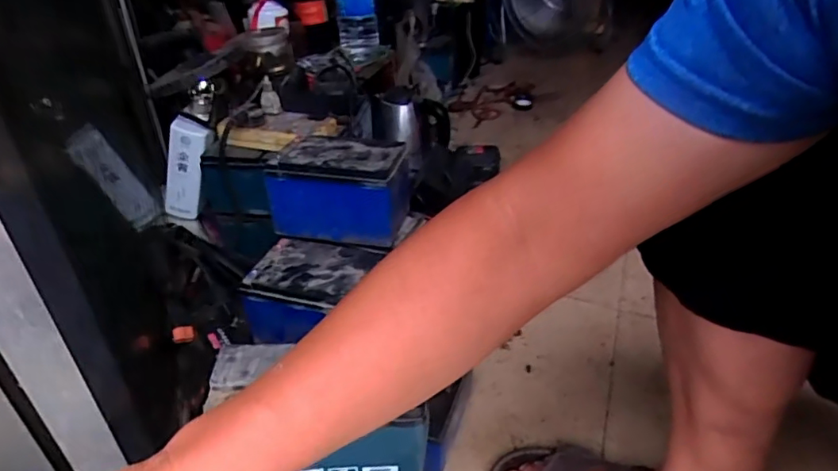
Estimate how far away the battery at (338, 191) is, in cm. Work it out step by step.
Edge pixels: (265, 191), (411, 191)
Real size ≈ 18.0 cm
Size in the image = 411 - 265 = 146 px
Focal length ≈ 530 px
Depth = focal length × real size / size in the image = 530 × 18.0 / 146 = 65.3 cm
